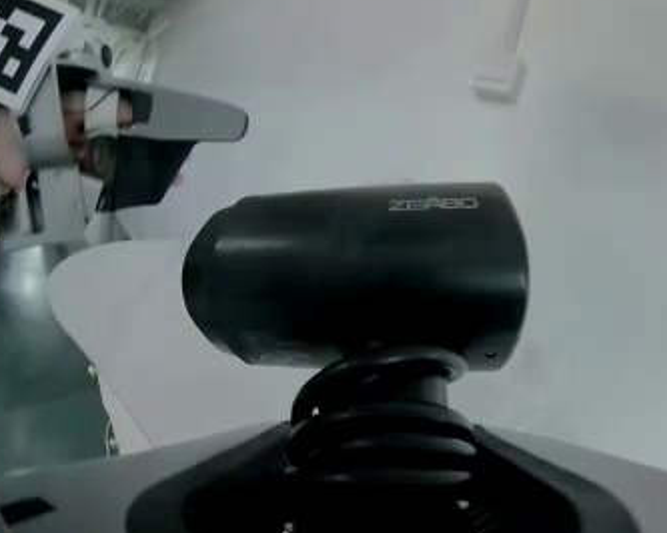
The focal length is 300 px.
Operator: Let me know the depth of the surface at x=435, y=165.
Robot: 63.4cm
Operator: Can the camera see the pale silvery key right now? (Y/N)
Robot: N
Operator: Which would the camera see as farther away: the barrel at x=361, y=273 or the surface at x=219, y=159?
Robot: the surface at x=219, y=159
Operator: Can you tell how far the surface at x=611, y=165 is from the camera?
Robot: 38.8cm
